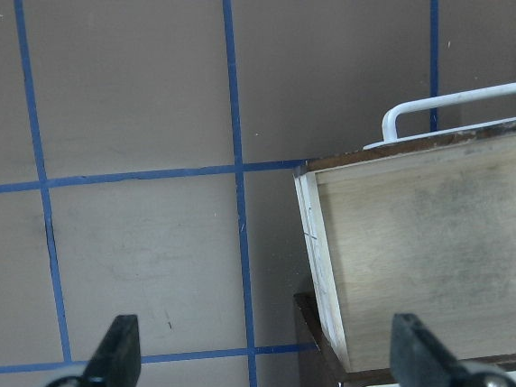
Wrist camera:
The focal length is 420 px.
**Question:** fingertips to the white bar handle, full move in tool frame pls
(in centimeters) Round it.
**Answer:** right: 12 centimeters, then up: 7 centimeters, then forward: 23 centimeters

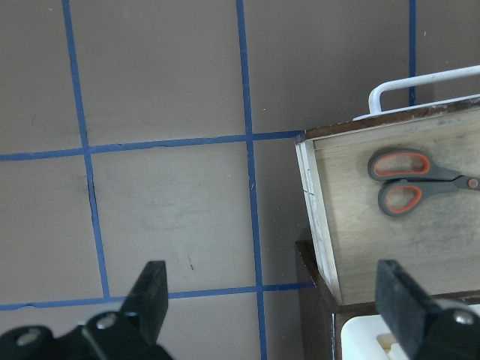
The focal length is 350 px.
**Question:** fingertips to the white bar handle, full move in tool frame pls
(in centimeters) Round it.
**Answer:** right: 21 centimeters, then up: 10 centimeters, then forward: 24 centimeters

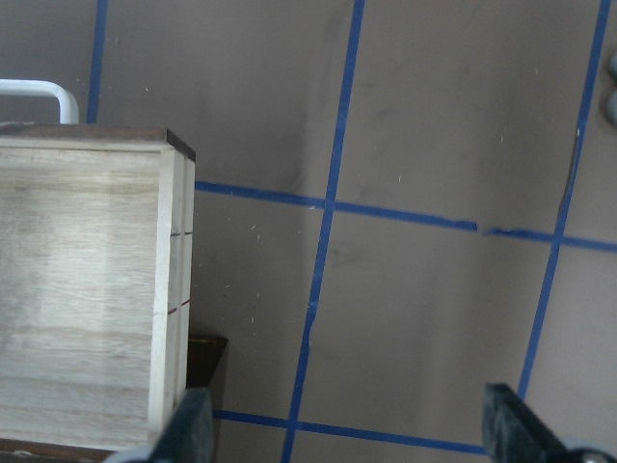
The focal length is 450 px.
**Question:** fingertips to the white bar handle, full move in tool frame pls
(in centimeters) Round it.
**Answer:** left: 22 centimeters, then up: 14 centimeters, then forward: 16 centimeters

